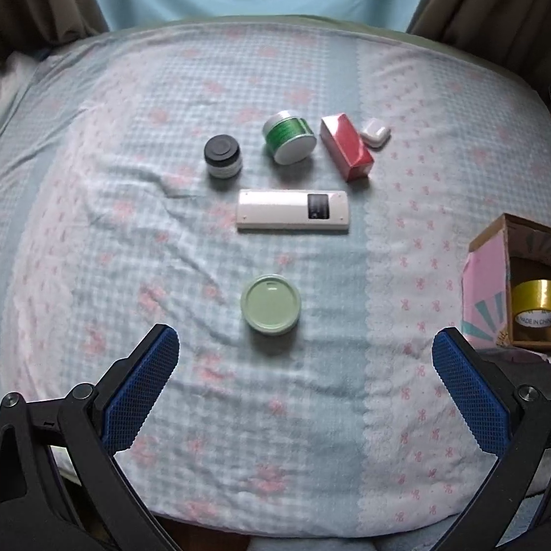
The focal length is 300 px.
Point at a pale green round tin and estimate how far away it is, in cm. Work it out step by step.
Pixel: (270, 304)
Edge pixels: (251, 283), (292, 328)
Size in the image = √((292 - 251)² + (328 - 283)²) = 61 px
Physical size ≈ 7.0 cm
Distance from the camera = focal length · physical size / size in the image = 300 · 7.0 / 61 = 34.4 cm
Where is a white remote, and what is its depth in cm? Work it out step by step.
Pixel: (292, 209)
Edge pixels: (236, 210), (349, 210)
Size in the image = 349 - 236 = 113 px
Physical size ≈ 15.6 cm
Distance from the camera = focal length · physical size / size in the image = 300 · 15.6 / 113 = 41.4 cm
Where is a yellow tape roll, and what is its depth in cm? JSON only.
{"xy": [538, 308], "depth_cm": 31.0}
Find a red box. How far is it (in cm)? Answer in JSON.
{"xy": [346, 147], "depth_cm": 43.0}
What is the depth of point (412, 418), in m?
0.322
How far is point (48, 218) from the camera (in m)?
0.384
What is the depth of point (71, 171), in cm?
41.9
